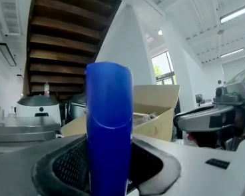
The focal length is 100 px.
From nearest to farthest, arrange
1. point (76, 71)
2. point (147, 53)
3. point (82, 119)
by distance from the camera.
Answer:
point (82, 119) → point (147, 53) → point (76, 71)

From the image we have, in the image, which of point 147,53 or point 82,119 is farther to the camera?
point 147,53

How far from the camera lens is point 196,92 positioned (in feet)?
17.607

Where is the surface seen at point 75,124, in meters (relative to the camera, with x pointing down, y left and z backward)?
(0.203, 0.344, -0.684)

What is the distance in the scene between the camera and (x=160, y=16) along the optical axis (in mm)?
1468

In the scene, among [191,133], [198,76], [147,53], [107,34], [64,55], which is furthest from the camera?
[198,76]

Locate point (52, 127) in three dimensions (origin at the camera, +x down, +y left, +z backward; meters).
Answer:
(0.146, 0.312, -0.386)

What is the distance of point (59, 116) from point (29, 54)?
113.4 centimetres

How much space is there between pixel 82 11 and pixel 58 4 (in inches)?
14.26

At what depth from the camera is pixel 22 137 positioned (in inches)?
11.55

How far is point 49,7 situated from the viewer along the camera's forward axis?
0.775 m

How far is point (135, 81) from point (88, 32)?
1.120 meters

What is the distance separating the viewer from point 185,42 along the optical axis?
8.762ft

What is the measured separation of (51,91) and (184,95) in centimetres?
260.8

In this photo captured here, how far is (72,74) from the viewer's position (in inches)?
72.66

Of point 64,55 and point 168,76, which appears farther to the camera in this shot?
point 168,76

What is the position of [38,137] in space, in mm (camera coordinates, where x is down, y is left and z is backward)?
(186, 358, -340)

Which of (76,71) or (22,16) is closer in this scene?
(22,16)

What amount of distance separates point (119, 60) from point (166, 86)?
2.733 ft

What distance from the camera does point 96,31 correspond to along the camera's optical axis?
1.481 metres

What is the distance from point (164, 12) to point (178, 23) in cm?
81.4

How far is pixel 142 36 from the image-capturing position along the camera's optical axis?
1.164 m

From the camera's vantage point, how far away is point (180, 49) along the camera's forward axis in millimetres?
1556
